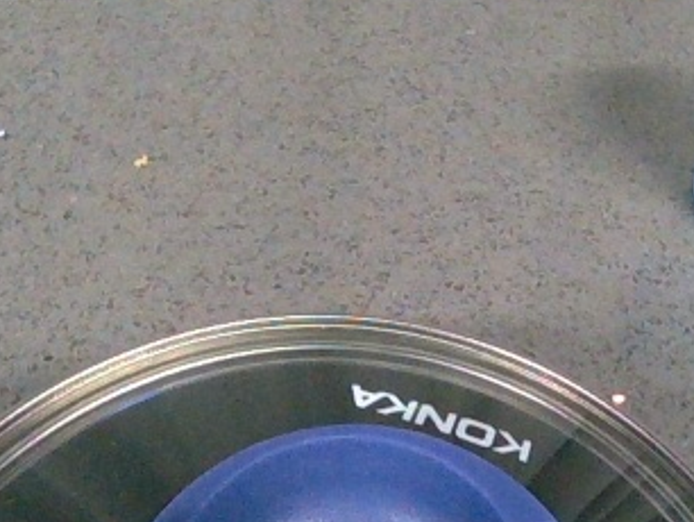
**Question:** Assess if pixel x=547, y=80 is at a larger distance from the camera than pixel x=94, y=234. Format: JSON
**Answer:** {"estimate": true}

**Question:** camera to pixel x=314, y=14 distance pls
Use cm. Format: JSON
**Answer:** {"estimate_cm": 44.2}

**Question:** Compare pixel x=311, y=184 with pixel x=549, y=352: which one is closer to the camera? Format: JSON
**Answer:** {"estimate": "pixel x=549, y=352"}

